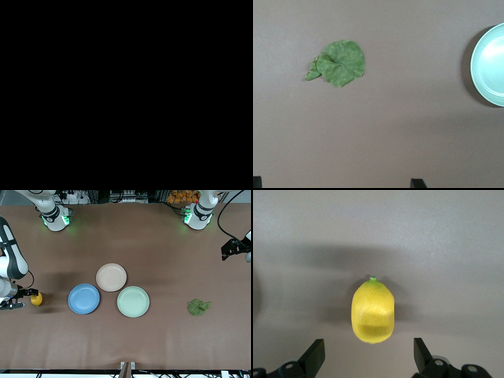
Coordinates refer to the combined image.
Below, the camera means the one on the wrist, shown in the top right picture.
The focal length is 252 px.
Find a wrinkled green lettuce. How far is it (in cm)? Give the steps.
Position in the image: (339, 63)
Opposite edges: (316, 57), (364, 68)
Span in the image = sqrt((364 - 316)**2 + (68 - 57)**2) = 49 px
Real span ~ 11.7 cm
Distance = focal length * real span / span in the image = 252 * 11.7 / 49 = 60.2 cm
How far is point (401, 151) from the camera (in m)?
0.629
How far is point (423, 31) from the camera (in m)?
0.595
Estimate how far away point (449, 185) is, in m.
0.636
